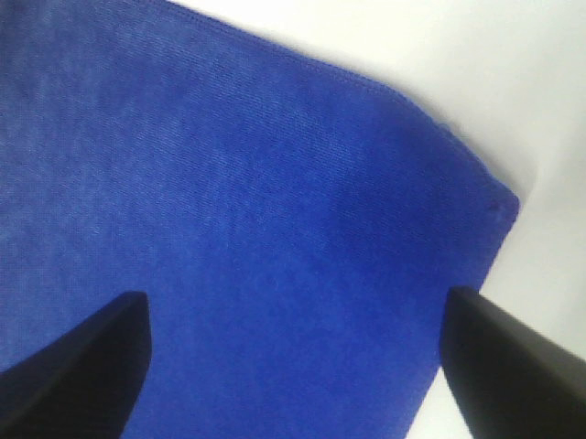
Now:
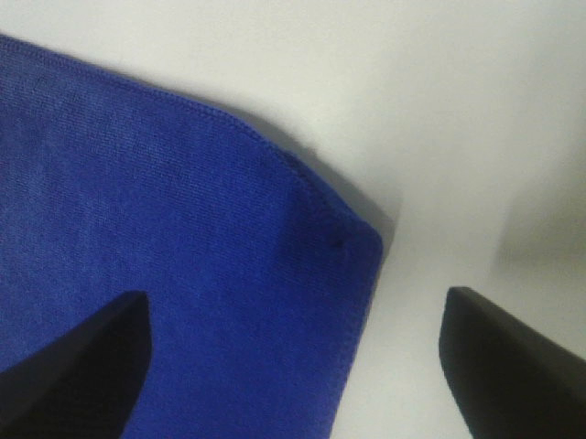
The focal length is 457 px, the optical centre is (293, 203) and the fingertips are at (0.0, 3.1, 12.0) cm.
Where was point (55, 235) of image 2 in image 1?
[182, 185]
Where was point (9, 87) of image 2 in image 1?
[159, 44]
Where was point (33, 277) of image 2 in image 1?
[151, 222]
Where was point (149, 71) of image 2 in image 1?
[301, 42]
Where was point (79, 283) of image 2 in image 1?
[201, 230]
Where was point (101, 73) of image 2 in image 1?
[256, 39]
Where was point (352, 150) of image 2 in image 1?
[494, 128]
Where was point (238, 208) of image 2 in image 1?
[375, 172]
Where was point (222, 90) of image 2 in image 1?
[377, 66]
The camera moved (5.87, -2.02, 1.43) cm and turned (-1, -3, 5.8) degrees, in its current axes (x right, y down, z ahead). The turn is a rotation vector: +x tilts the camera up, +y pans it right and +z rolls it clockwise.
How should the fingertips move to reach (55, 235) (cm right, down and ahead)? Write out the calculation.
In image 1: (182, 185)
Lens distortion: small
Without the rotation = (182, 185) rotated by (1, 3, -5.8) degrees = (205, 187)
Parallax in x = 205 − 55 = 150 px
Pixels from centre = 205 − 293 = -88 px
Depth = (focal length × move right − pixels from centre × move ahead) / parallax = (457 × 5.87 − (-88) × 1.43) / 150 = (2682.59 − (-125.84)) / 150 = 2808.43 / 150 = 18.7 cm
Right of the camera = (x − centre x) × depth / focal length = (55 − 293) × 18.7 / 457 = -9.7 cm
Down from the camera = (y − centre y) × depth / focal length = (235 − 203) × 18.7 / 457 = 1.3 cm
Offset = (right, down, depth) − fingertips = (-9.7, 1.3, 18.7) − (0.0, 3.1, 12.0) = (-9.7, -1.8, 6.7) cm
Between the fingers? no
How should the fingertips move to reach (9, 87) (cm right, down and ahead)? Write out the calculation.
In image 1: (159, 44)
Lens distortion: small
Without the rotation = (159, 44) rotated by (1, 3, -5.8) degrees = (168, 51)
Parallax in x = 168 − 9 = 159 px
Pixels from centre = 168 − 293 = -125 px
Depth = (focal length × move right − pixels from centre × move ahead) / parallax = (457 × 5.87 − (-125) × 1.43) / 159 = (2682.59 − (-178.75)) / 159 = 2861.34 / 159 = 18.0 cm
Right of the camera ≈ -11.0 cm
Down from the camera ≈ -4.5 cm
Offset = (right, down, depth) − fingertips = (-11.0, -4.5, 18.0) − (0.0, 3.1, 12.0) = (-11.0, -7.6, 6.0) cm
Between the fingers? no
